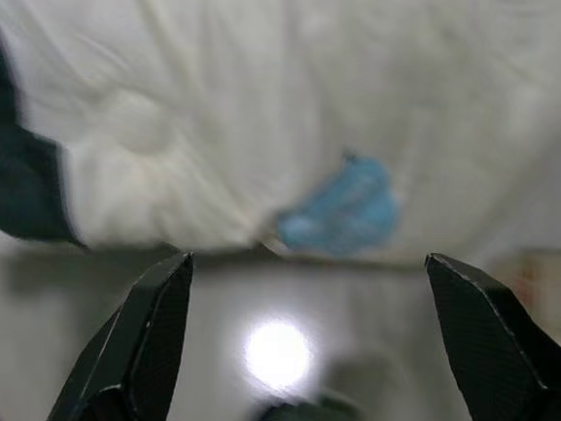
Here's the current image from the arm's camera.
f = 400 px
Seen from the camera, the surface at x=118, y=184 lies at a depth of 19.7 centimetres.
The z-distance from the camera to the surface at x=177, y=56 is 15.2 centimetres.
The depth of the surface at x=255, y=385 is 50.2 centimetres.
Relative to the camera, the surface at x=438, y=72 sits at a depth of 16.6 centimetres.
